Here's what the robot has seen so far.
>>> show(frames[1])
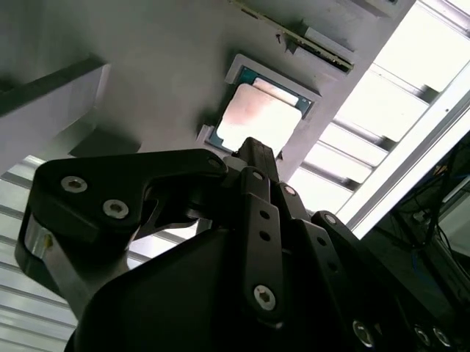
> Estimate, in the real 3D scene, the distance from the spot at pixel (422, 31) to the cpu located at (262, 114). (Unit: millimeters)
104mm
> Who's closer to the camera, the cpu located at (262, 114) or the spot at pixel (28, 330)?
The cpu located at (262, 114)
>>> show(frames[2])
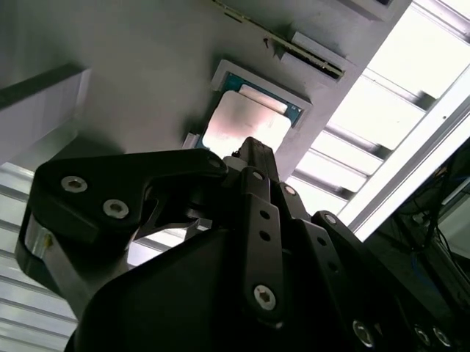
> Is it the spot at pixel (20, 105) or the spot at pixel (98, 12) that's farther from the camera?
The spot at pixel (98, 12)
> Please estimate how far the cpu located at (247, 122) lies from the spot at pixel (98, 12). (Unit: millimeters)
99mm
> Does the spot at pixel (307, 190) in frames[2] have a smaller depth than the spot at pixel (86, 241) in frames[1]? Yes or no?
No
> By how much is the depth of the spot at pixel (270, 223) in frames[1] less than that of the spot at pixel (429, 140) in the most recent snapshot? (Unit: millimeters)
98mm
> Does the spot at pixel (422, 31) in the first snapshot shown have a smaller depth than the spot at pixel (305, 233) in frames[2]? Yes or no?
No
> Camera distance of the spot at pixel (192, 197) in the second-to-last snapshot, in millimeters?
110mm
